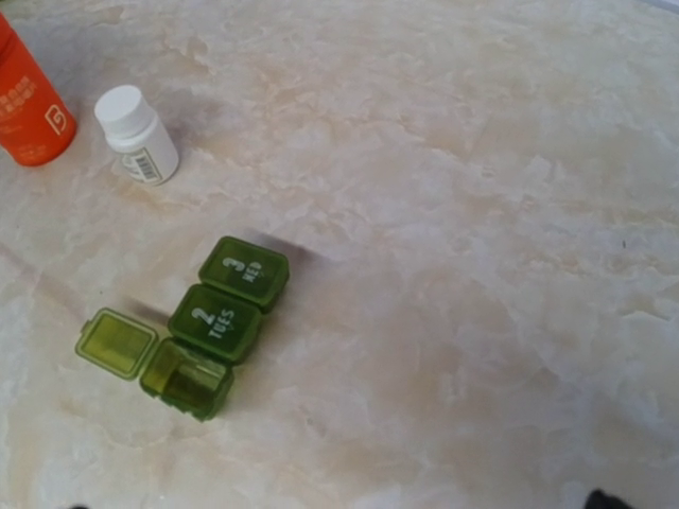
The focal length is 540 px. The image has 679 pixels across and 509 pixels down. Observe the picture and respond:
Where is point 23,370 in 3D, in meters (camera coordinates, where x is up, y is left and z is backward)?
(-0.065, 0.174, -0.275)

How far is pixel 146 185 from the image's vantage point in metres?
0.328

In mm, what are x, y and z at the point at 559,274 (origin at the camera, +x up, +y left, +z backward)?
(-10, -118, -271)

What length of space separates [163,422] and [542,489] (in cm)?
18.2

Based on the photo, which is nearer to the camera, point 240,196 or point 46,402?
point 46,402

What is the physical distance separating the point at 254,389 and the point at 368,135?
0.167 metres

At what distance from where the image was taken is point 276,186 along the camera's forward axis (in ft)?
1.038

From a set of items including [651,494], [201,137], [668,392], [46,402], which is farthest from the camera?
[201,137]

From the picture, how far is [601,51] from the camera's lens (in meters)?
0.346

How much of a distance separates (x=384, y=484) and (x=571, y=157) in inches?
8.40

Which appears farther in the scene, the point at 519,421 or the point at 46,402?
the point at 46,402

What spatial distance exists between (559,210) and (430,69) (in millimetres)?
133

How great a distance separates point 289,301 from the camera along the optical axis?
280 millimetres

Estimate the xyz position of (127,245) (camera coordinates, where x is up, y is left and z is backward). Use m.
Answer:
(0.006, 0.122, -0.308)

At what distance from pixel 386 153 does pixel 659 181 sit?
165mm

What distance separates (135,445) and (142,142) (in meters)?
0.164

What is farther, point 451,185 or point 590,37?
point 590,37

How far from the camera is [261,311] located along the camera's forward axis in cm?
25.8

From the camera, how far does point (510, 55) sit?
0.350 meters

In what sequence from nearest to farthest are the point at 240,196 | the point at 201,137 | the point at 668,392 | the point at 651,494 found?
the point at 651,494, the point at 668,392, the point at 240,196, the point at 201,137

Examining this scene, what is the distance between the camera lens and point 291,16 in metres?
0.394

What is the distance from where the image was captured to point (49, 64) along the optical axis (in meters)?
0.406

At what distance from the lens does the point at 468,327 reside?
263 mm
